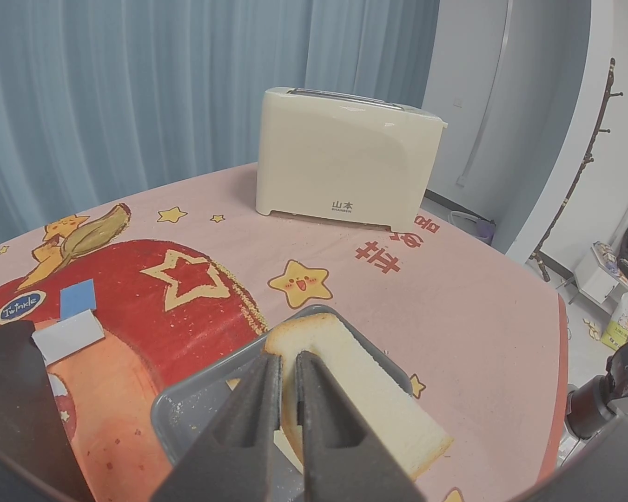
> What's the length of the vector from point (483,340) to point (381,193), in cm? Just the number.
20.2
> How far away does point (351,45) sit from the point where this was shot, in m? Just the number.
1.056
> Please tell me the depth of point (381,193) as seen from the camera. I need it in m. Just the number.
0.298
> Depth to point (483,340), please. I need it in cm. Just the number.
21.5
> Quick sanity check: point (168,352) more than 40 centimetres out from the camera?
Nope.
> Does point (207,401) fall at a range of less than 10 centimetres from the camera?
Nope.
